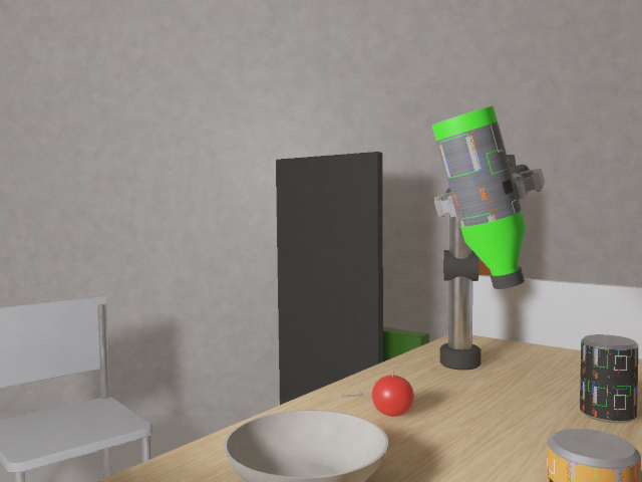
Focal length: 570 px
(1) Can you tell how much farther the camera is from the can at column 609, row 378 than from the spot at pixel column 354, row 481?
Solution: 223 mm
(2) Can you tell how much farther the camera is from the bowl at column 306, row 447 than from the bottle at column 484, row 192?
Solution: 183 mm
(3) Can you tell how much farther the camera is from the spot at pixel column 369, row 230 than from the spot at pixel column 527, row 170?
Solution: 1568 mm
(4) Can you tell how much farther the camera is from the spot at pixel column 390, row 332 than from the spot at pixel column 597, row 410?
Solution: 1508 mm
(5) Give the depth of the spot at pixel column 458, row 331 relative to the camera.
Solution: 1067 mm
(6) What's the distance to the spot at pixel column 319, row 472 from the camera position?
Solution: 655 mm
